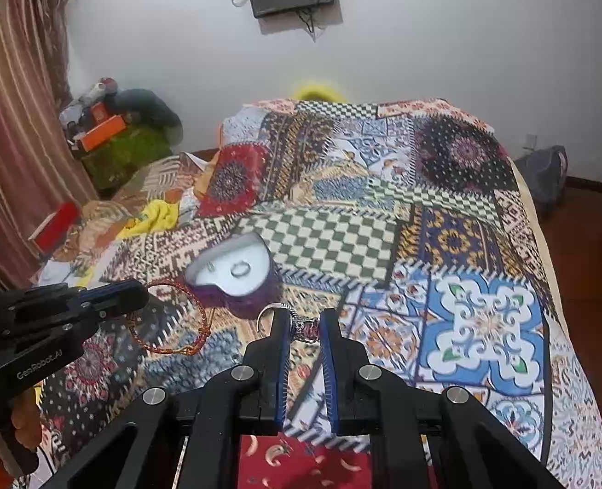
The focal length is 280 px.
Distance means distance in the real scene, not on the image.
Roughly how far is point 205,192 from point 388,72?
3.579 ft

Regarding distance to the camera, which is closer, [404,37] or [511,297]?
[511,297]

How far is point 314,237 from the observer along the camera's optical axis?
351mm

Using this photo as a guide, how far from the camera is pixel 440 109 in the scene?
2.097 ft

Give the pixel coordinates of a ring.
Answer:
(304, 328)

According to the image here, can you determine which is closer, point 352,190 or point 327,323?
point 327,323

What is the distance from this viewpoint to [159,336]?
10.96 inches

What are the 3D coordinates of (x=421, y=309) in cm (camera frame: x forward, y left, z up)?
(25.3, -11.6, -6.2)

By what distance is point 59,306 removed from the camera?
5.78 inches

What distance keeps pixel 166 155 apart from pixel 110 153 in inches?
18.00

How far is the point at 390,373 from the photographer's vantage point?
0.251 feet

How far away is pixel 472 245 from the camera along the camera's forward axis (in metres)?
0.302

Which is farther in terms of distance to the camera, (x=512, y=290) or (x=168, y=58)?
(x=168, y=58)

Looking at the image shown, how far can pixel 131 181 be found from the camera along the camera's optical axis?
3.764 feet

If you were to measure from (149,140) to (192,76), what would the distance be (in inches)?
19.09

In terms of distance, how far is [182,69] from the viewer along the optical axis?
1.352 m

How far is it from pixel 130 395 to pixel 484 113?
5.523 feet

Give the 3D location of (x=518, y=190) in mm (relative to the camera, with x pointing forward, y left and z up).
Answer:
(479, -476, 120)
